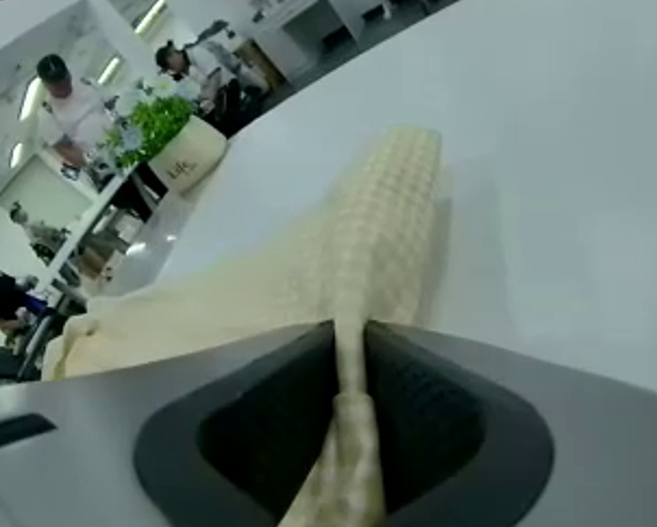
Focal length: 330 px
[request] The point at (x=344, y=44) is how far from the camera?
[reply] 2.932 meters
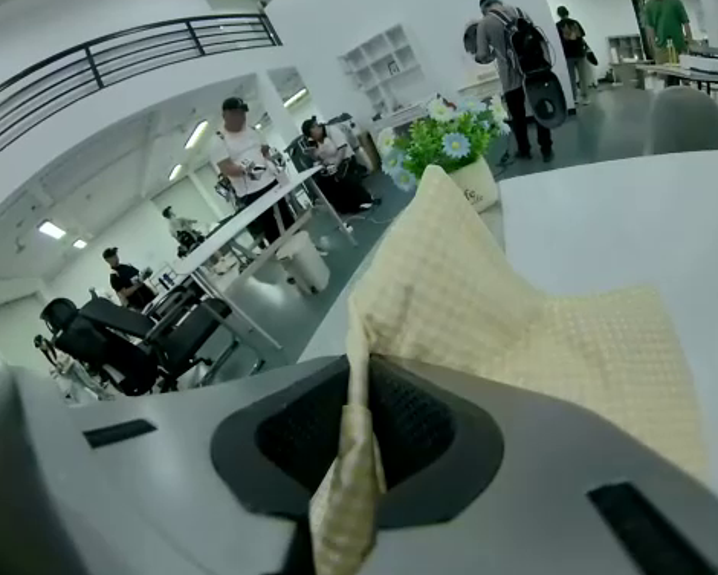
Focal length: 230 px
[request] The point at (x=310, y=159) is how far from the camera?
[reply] 2.405 meters
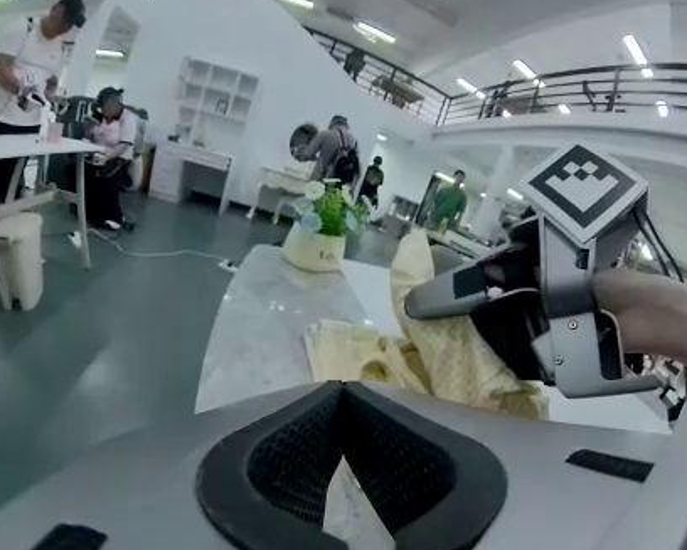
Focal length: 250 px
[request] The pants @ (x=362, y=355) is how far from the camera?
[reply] 0.289 meters
